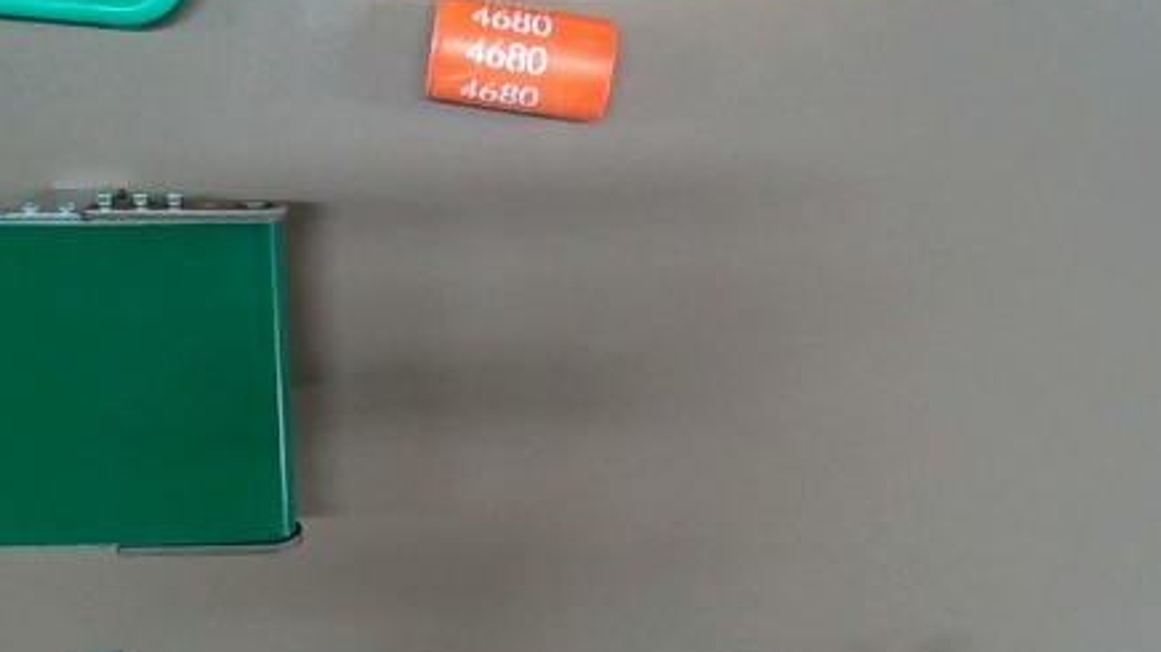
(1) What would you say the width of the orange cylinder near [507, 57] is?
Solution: Roughly 4.6 centimeters.
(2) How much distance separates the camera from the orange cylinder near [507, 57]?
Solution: Roughly 45.8 centimeters.
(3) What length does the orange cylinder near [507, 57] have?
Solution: Roughly 8.1 centimeters.
